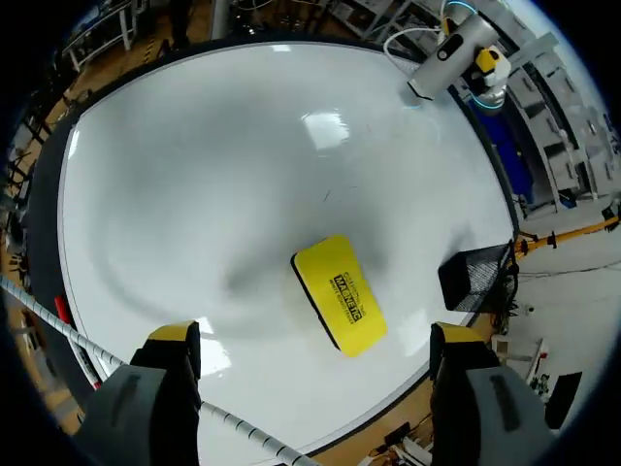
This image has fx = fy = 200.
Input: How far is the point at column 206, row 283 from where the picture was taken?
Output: ~15.8 cm
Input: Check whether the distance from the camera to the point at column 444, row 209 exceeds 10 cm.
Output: yes
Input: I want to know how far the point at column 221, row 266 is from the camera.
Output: ~16.6 cm
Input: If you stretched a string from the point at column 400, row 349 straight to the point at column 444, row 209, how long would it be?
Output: ~21.4 cm
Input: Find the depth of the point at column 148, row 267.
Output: ~14.2 cm
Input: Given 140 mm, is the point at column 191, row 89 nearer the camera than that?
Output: no
